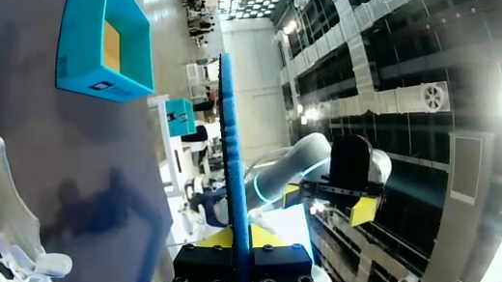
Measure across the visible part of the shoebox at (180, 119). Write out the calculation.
Actual span: about 28.6 cm
Edge pixels: (178, 98), (183, 135)
Span in the image = sqrt((183 - 178)^2 + (135 - 98)^2) = 37 px
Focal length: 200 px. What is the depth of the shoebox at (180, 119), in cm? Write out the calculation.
Distance = focal length * actual span / span in the image = 200 * 28.6 / 37 = 154.6 cm
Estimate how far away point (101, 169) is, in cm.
46.6
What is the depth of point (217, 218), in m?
3.19
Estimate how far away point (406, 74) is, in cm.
407.6
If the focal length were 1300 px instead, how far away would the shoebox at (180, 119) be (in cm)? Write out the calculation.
Distance = focal length * actual span / span in the image = 1300 * 28.6 / 37 = 1004.9 cm
